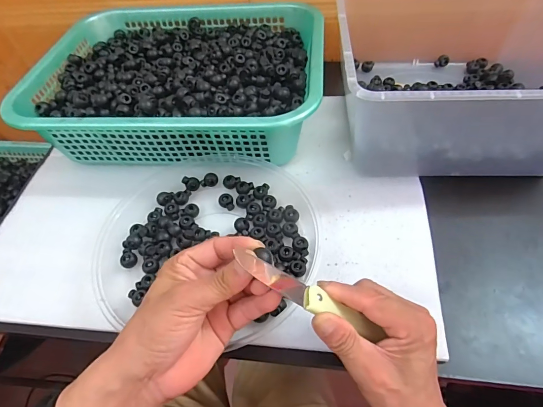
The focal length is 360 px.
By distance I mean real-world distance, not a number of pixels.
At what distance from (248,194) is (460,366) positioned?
11.05 inches

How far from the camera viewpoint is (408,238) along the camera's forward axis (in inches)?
15.12

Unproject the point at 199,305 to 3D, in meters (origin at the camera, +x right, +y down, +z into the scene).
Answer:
(-0.050, 0.072, 0.252)

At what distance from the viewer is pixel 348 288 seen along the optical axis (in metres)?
0.28

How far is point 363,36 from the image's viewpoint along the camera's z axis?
578 mm

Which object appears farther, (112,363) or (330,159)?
(330,159)

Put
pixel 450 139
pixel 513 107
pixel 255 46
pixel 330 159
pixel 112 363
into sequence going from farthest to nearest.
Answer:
pixel 255 46, pixel 330 159, pixel 450 139, pixel 513 107, pixel 112 363

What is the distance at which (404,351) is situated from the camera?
0.26 meters

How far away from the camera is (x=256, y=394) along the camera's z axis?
0.49m

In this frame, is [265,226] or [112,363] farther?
[265,226]

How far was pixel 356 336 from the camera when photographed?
270 mm

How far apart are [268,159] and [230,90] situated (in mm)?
101

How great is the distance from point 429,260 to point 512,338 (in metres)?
0.10

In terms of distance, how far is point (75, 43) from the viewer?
552 millimetres

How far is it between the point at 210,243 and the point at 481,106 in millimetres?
275

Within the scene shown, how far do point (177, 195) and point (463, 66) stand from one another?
0.49 metres

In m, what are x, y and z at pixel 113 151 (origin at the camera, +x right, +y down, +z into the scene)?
(-0.205, -0.067, 0.466)

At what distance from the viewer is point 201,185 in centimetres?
45.3

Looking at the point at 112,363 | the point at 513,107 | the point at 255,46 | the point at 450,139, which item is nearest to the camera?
the point at 112,363

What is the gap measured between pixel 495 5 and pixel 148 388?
65.5 centimetres

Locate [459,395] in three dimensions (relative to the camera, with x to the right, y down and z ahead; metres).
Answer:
(0.414, 0.423, 0.776)

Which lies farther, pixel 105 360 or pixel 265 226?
pixel 265 226

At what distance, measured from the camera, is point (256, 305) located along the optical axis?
0.885 ft
